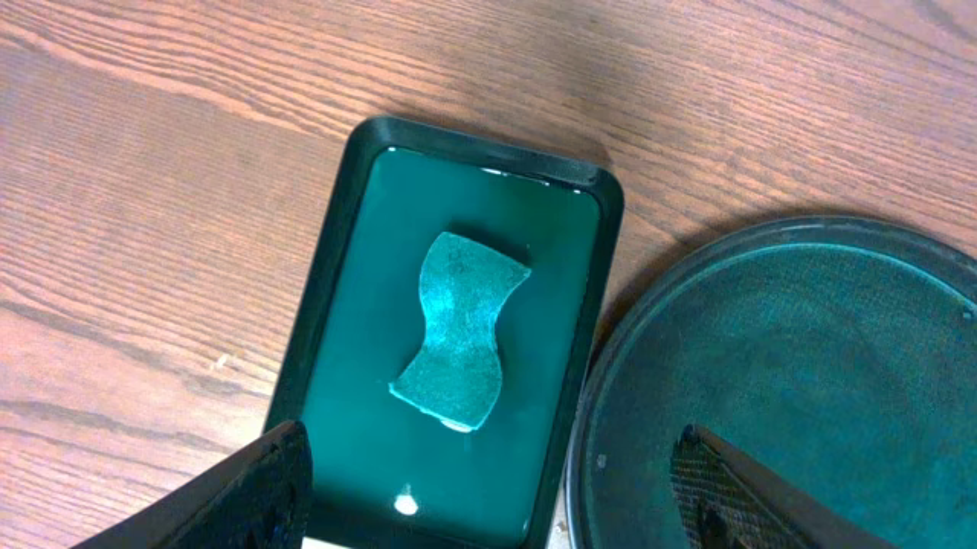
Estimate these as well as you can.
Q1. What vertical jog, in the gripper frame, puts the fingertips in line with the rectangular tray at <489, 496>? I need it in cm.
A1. down: 21.3 centimeters

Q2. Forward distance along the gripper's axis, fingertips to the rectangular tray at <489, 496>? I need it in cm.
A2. about 16.7 centimeters

